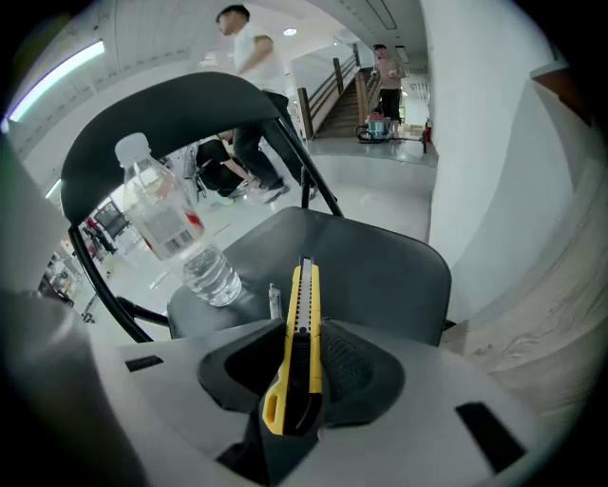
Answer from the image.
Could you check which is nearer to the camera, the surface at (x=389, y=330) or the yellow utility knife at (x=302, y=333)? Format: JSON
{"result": "yellow utility knife at (x=302, y=333)"}

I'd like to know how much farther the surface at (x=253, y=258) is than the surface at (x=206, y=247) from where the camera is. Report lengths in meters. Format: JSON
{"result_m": 0.108}

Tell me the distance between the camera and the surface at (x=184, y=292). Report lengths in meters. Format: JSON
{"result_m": 0.215}

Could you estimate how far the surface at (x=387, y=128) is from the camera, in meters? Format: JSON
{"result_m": 1.752}

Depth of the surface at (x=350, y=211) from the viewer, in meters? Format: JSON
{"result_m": 1.062}

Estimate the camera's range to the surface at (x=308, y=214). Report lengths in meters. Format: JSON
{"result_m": 0.324}

